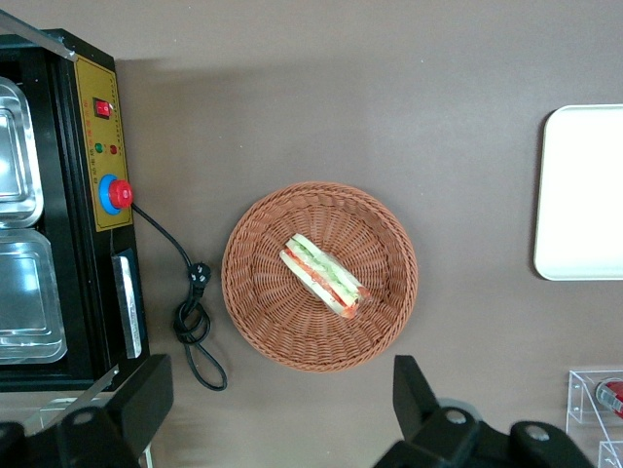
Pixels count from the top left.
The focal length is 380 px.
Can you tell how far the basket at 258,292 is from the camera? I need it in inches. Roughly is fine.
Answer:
About 24 in.
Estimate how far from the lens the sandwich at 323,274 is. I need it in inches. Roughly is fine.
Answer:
Estimated at 20 in.
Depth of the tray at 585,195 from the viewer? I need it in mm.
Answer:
The tray at 585,195 sits about 576 mm away.
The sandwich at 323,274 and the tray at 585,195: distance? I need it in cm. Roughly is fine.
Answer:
Looks like 42 cm.
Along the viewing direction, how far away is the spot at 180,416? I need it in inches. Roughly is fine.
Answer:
The depth is 27 in.
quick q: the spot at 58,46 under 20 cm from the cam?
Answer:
no
